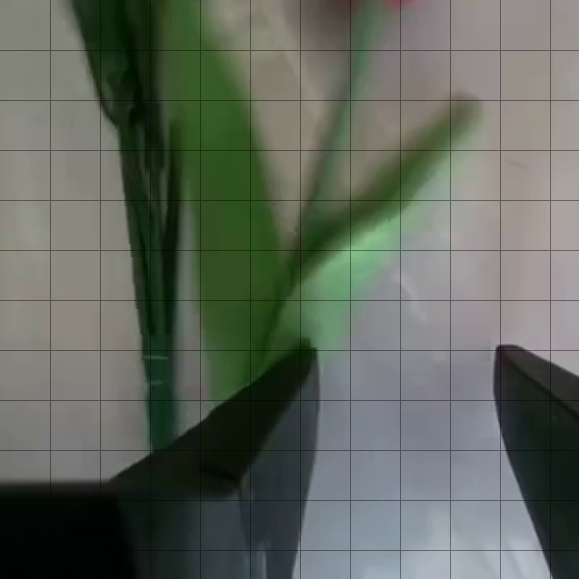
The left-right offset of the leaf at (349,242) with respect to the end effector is 0.010 m to the left.
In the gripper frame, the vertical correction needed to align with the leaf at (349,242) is 0.022 m up.
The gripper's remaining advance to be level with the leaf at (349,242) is 0.021 m.
